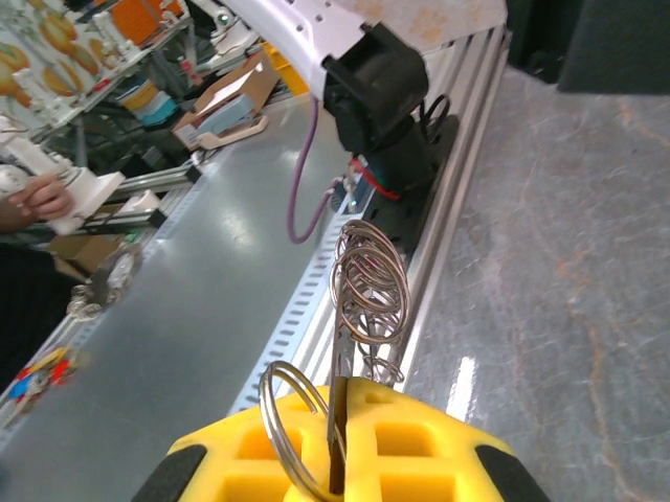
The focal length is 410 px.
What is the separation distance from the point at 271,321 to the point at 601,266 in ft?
0.935

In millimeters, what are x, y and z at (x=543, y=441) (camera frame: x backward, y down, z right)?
(-226, 109, 114)

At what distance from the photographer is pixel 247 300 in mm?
448

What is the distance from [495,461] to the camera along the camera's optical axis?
60 millimetres

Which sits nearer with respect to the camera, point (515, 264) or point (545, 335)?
point (545, 335)

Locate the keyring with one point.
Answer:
(369,282)

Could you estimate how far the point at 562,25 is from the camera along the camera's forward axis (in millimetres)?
111

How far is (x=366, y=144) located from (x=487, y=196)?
11.9 centimetres

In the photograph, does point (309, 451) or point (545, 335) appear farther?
point (545, 335)

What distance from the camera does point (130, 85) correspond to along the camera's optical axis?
3189 millimetres

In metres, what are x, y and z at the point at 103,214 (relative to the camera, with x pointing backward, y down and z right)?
(-0.872, -0.070, -0.507)

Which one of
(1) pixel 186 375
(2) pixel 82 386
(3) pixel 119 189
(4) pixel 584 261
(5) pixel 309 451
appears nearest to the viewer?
(5) pixel 309 451

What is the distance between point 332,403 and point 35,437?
57.3 centimetres

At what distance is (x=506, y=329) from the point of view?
0.919 ft

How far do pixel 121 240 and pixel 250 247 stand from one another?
38.8 cm

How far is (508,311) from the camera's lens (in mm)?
288

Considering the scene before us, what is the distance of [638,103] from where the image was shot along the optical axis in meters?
0.355

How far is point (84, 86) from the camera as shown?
3.077m
